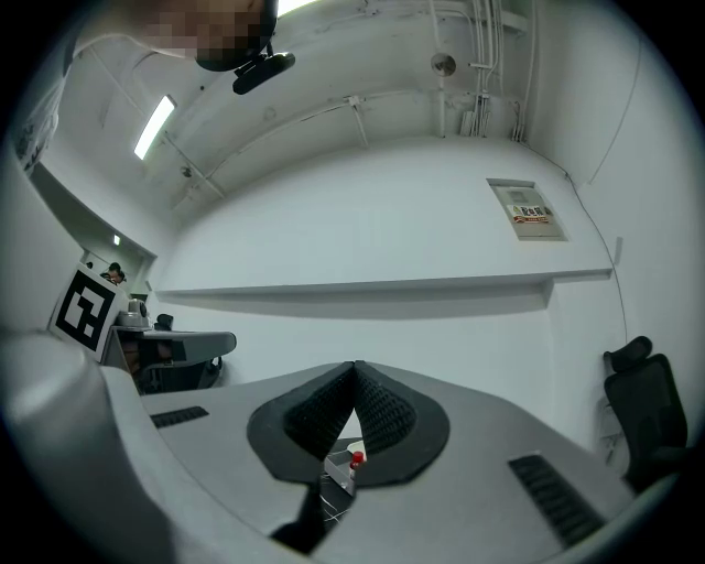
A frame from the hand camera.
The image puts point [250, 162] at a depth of 6 ft.
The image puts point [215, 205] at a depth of 7 ft.
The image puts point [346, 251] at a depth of 3 ft.
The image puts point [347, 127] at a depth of 4 ft.
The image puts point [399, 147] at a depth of 4 ft.
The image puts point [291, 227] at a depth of 4 ft.
